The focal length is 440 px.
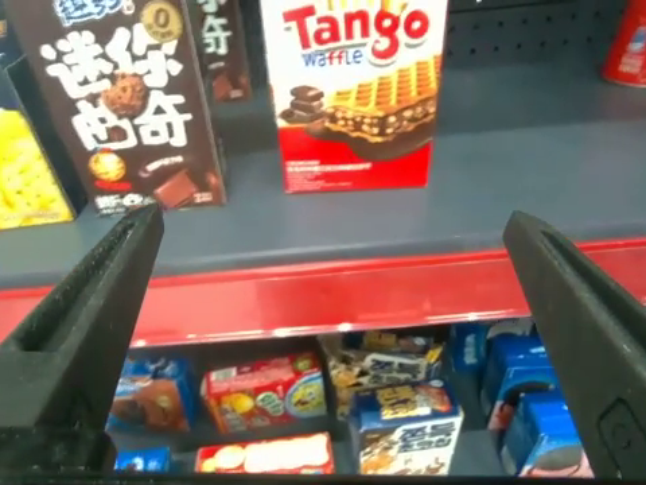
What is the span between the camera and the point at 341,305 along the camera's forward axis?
260 mm

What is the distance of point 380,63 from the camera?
9.82 inches

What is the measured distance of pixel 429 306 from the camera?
264 mm

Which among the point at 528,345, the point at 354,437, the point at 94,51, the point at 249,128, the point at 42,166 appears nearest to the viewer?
the point at 94,51

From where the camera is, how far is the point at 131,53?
0.23 m

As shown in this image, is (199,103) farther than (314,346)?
No

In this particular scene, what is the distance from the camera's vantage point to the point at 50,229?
0.959 ft

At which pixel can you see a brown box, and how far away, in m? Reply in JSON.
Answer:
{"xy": [123, 101], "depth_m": 0.245}

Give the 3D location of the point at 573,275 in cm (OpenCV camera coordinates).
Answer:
(5.6, 0.7, 10.1)

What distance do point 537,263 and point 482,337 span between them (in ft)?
1.82

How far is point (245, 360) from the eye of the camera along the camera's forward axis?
0.58 metres

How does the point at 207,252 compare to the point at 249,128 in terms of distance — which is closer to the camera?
the point at 207,252

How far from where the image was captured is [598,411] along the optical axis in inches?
3.48

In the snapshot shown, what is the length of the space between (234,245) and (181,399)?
39.3cm

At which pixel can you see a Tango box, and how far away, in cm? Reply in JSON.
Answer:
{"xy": [355, 88], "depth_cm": 25.7}

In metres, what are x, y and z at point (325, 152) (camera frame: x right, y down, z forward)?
(0.002, -0.057, 0.283)

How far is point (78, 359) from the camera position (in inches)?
2.97

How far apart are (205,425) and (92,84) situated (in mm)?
498

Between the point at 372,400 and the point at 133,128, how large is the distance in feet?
1.14
